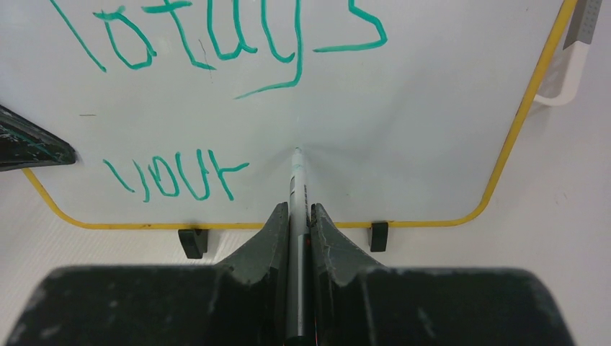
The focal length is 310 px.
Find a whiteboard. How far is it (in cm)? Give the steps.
Position in the image: (183, 88)
Endpoints: (19, 113), (525, 113)
Apparent span = 525 - 19 = 506 px
True span ≈ 32.4 cm
Distance = focal length · true span / apparent span = 310 · 32.4 / 506 = 19.8 cm
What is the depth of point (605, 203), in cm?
28.9
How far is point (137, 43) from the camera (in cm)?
17.4
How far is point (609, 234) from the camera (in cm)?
28.1
